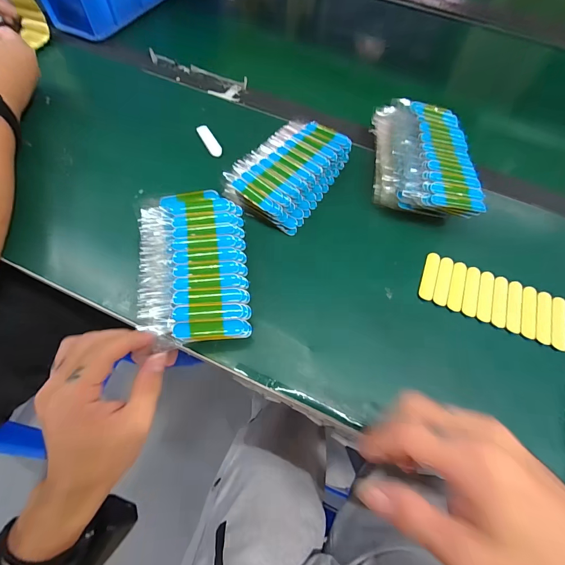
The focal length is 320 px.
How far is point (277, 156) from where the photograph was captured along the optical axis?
15.59 inches

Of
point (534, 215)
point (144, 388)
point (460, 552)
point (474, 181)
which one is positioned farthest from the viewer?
point (534, 215)

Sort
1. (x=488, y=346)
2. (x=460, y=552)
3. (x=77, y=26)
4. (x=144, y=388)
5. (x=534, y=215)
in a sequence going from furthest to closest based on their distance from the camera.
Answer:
1. (x=77, y=26)
2. (x=534, y=215)
3. (x=488, y=346)
4. (x=144, y=388)
5. (x=460, y=552)

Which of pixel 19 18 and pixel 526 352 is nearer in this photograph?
pixel 526 352

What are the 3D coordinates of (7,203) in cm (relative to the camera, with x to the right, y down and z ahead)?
(-31.2, -9.0, 36.5)

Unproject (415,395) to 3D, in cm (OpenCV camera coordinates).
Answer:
(8.5, 7.2, 20.5)

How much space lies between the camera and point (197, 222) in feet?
1.125

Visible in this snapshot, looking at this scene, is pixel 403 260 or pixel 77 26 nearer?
pixel 403 260

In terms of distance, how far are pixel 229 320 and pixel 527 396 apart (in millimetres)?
291

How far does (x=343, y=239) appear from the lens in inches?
14.90

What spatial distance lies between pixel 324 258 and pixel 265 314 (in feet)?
0.312

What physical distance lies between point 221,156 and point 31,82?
264 millimetres

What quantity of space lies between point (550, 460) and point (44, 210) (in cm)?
57.9

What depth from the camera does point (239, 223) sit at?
0.351 meters

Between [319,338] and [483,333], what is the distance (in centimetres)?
16.8

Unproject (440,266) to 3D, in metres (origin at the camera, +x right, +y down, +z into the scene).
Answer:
(0.180, -0.018, 0.365)

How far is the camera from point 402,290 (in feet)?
1.148

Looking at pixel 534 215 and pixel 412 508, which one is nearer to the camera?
pixel 412 508

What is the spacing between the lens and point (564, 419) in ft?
0.987

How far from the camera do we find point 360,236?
15.05 inches

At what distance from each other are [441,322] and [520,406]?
0.325 ft

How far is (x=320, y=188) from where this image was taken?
0.400m

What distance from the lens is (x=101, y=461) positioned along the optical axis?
0.718ft
